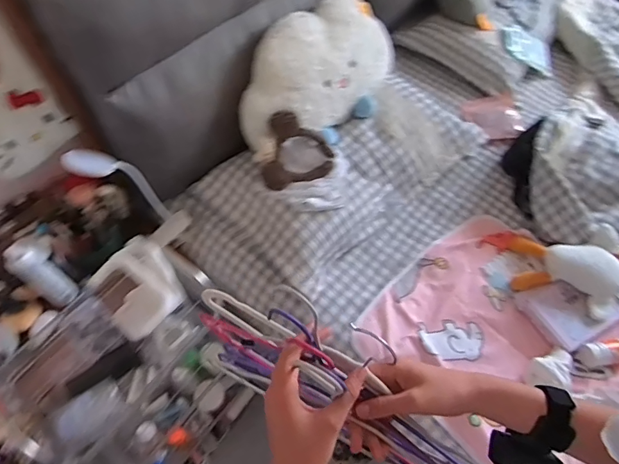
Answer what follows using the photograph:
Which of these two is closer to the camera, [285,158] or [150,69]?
[150,69]

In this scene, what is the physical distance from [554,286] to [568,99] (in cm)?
73.2

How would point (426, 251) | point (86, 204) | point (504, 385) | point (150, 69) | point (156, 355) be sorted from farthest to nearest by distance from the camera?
point (426, 251), point (86, 204), point (150, 69), point (156, 355), point (504, 385)

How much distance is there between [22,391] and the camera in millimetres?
719

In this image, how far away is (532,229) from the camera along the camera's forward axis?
1.204 meters

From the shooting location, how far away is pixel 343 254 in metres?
1.179

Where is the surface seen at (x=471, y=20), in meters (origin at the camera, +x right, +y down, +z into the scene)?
(0.563, -0.734, 1.506)

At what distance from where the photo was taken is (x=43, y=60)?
83.5 centimetres

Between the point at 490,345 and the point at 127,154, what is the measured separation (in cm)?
95.7

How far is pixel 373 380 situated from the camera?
439mm

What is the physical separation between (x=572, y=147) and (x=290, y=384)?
1.147 metres

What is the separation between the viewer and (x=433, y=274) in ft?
3.785

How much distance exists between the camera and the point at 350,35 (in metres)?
1.156

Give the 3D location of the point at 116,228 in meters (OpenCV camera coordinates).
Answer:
(-0.483, -0.009, 1.110)

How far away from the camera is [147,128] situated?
3.256 ft

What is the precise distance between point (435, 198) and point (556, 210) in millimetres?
313

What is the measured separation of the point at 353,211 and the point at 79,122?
0.660 m

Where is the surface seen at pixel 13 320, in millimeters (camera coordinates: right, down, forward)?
(-697, 208, 1050)

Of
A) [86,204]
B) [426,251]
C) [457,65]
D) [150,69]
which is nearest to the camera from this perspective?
[150,69]

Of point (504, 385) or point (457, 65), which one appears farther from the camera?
point (457, 65)

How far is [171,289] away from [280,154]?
1.730 feet

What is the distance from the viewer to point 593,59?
1554 mm
